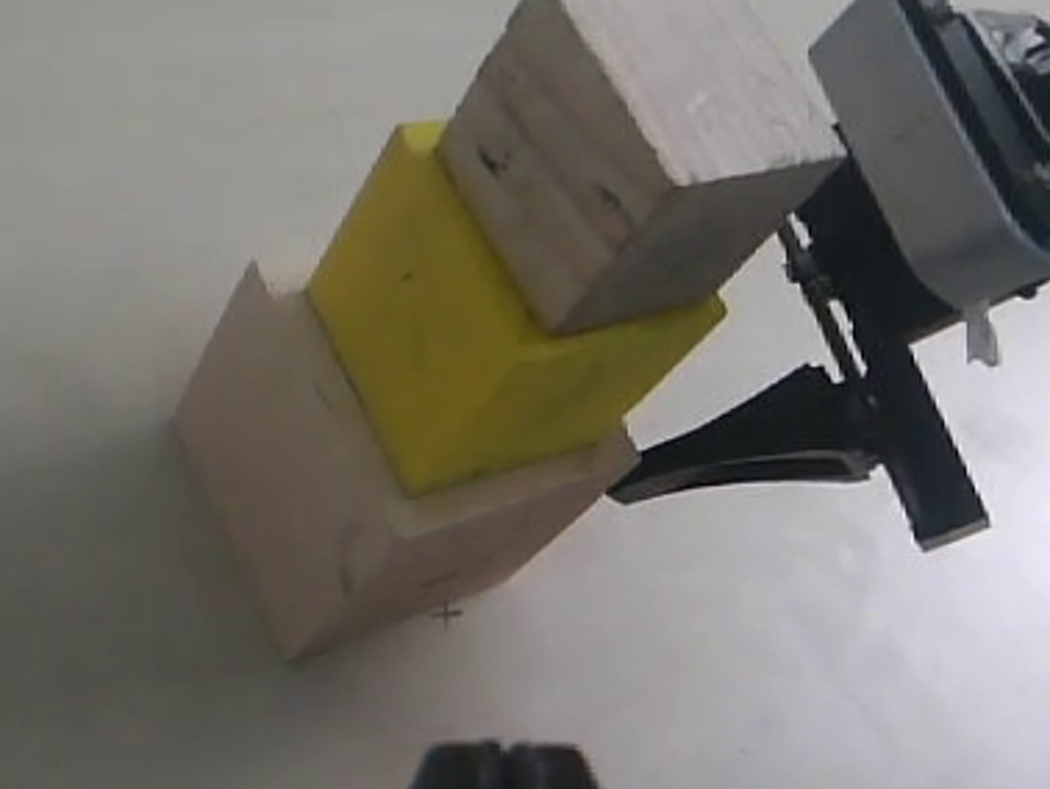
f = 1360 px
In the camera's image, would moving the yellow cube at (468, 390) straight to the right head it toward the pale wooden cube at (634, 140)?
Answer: yes
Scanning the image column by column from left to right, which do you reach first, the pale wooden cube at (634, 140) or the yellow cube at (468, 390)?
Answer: the yellow cube
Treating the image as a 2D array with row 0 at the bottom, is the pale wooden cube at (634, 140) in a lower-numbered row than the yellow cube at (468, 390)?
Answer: no
